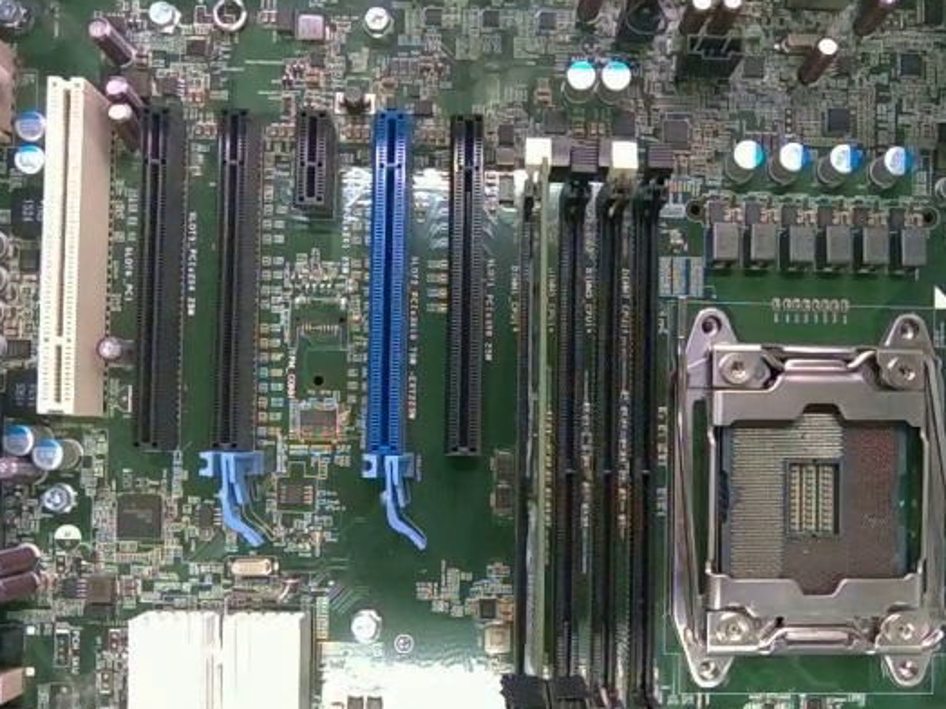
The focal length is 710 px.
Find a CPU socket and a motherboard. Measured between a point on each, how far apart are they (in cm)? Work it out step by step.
CPU socket: pixel (816, 521), depth ≈ 19.7 cm
Motherboard: pixel (418, 349), depth ≈ 19.8 cm
Difference in the image plane ≈ 12.0 cm
Depth difference = 19.8 − 19.7 = 0.1 cm
Distance = √(difference in the image plane² + depth difference²) = √(12.0² + 0.1²) = 12.0 cm
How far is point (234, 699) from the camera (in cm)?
18.6
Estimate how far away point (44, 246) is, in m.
0.182
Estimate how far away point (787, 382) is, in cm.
19.4
